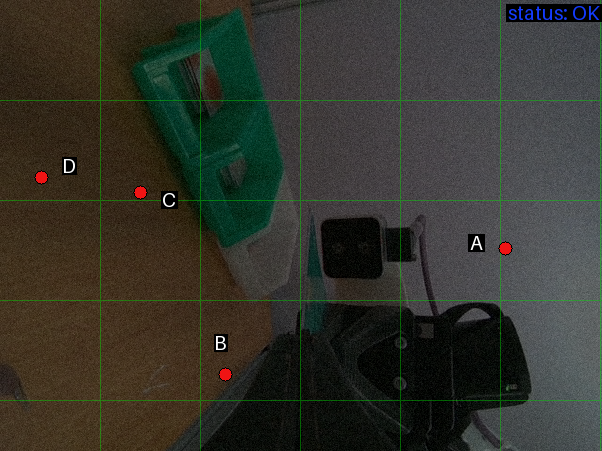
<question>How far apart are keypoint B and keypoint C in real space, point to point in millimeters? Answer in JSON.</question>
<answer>{"value_mm": 298}</answer>
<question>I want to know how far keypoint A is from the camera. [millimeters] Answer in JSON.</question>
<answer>{"value_mm": 672}</answer>
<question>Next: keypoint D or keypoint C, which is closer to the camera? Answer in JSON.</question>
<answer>{"value": "keypoint D"}</answer>
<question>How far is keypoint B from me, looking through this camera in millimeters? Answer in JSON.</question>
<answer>{"value_mm": 525}</answer>
